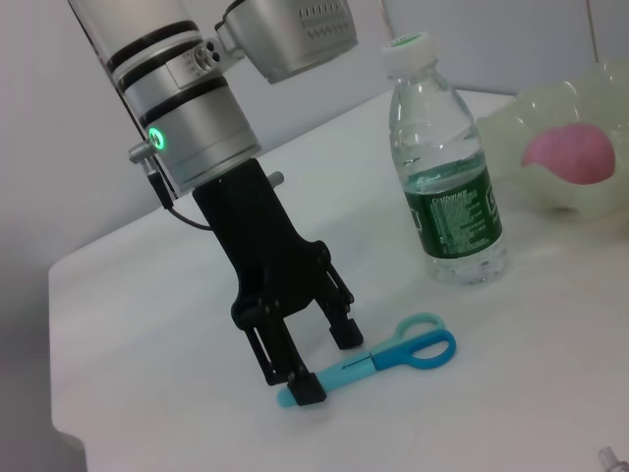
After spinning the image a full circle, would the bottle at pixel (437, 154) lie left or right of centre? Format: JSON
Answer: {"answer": "right"}
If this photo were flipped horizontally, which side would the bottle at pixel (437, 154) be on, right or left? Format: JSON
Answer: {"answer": "left"}
